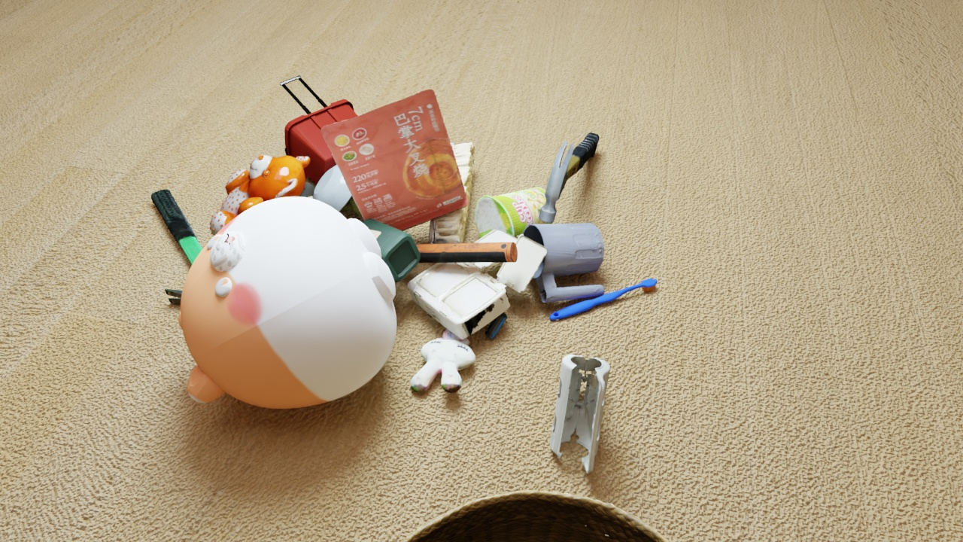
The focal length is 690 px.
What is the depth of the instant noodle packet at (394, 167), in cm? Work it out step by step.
Opposite edges: (375, 109), (417, 225)
True span ~ 17.9 cm
Span in the image = sqrt((417 - 375)**2 + (225 - 109)**2) = 123 px
Distance from the camera = focal length * true span / span in the image = 690 * 17.9 / 123 = 100.4 cm
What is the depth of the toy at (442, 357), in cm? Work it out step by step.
Opposite edges: (411, 388), (468, 341)
True span ~ 10.2 cm
Span in the image = sqrt((468 - 411)**2 + (388 - 341)**2) = 74 px
Distance from the camera = focal length * true span / span in the image = 690 * 10.2 / 74 = 95.1 cm
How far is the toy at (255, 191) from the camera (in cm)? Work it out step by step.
Opposite edges: (211, 218), (305, 175)
True span ~ 17.1 cm
Span in the image = sqrt((305 - 211)**2 + (218 - 175)**2) = 103 px
Distance from the camera = focal length * true span / span in the image = 690 * 17.1 / 103 = 114.6 cm
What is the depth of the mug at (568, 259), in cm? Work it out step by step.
Opposite edges: (523, 234), (601, 235)
True span ~ 12.0 cm
Span in the image = sqrt((601 - 523)**2 + (235 - 234)**2) = 78 px
Distance from the camera = focal length * true span / span in the image = 690 * 12.0 / 78 = 106.2 cm
